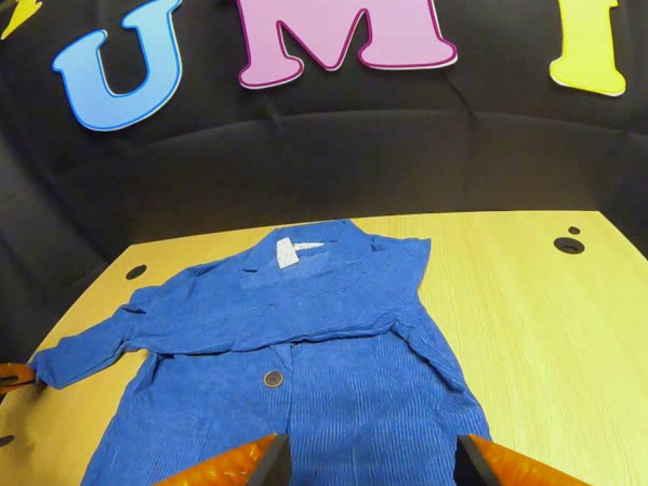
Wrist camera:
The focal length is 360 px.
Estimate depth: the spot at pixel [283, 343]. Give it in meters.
0.393 meters.
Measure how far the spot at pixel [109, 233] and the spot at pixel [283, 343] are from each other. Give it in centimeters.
65.2 centimeters.
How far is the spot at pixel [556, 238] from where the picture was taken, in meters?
0.506 meters.
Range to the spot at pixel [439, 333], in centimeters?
35.9 centimeters.
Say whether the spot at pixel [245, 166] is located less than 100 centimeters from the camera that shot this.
Yes.
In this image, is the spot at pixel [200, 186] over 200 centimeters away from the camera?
No.
